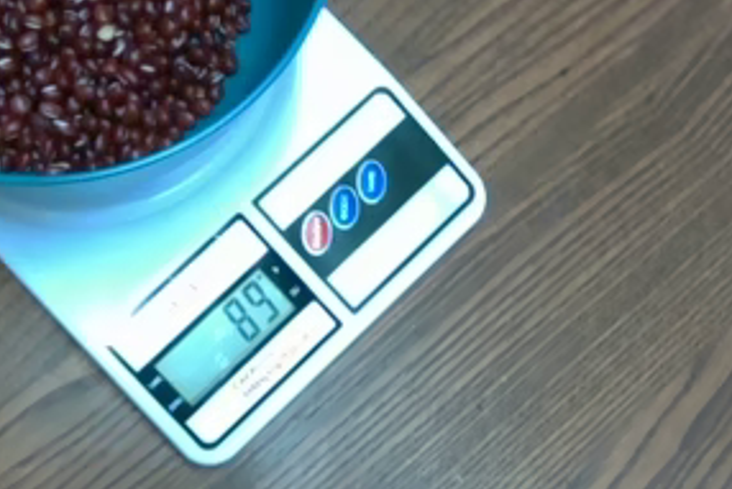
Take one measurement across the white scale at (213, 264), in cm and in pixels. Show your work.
Real span ≈ 15.1 cm
Edges: (66, 326), (365, 46)
Span in the image = √((365 − 66)² + (326 − 46)²) = 410 px
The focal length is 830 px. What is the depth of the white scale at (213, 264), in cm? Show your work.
Distance = focal length × real span / span in the image = 830 × 15.1 / 410 = 30.6 cm
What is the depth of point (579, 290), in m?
0.328
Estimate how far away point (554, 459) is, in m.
0.320
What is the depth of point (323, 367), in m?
0.304
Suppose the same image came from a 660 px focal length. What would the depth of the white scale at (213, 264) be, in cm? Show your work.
Distance = focal length × real span / span in the image = 660 × 15.1 / 410 = 24.3 cm
